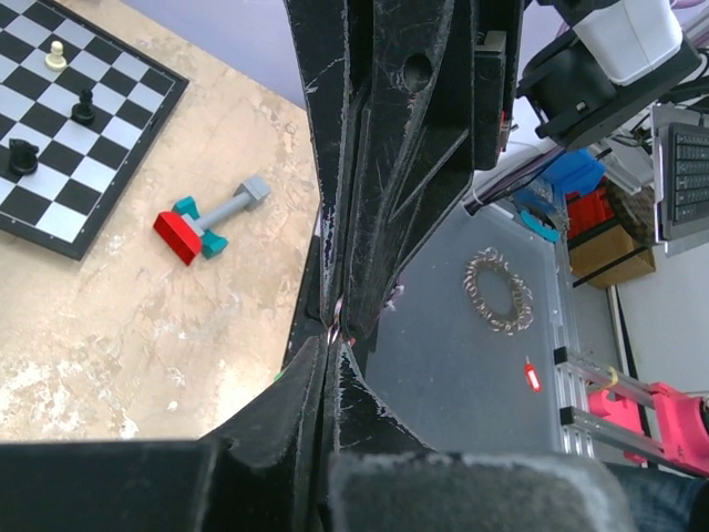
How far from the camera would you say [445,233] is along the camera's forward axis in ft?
2.812

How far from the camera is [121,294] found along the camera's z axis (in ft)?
1.678

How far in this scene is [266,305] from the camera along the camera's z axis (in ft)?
1.986

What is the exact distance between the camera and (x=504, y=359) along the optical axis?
31.28 inches

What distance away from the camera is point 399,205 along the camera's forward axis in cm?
15.0

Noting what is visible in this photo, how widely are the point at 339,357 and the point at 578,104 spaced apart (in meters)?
0.413

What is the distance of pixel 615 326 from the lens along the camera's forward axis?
8.792 ft

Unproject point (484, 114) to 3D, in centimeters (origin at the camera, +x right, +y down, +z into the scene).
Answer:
(4.4, -5.1, 16.1)

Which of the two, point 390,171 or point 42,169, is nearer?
point 390,171

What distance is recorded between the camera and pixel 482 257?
2.883ft

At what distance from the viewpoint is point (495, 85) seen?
152mm

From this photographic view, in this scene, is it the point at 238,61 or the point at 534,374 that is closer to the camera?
the point at 238,61

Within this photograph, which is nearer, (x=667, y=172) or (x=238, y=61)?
(x=667, y=172)

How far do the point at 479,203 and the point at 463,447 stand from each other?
1.513 ft

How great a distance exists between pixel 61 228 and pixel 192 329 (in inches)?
6.68

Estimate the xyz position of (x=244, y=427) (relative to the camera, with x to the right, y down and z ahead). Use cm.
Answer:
(-1.9, 2.7, 8.0)

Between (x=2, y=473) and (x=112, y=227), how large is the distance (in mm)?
568

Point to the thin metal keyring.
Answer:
[337, 317]
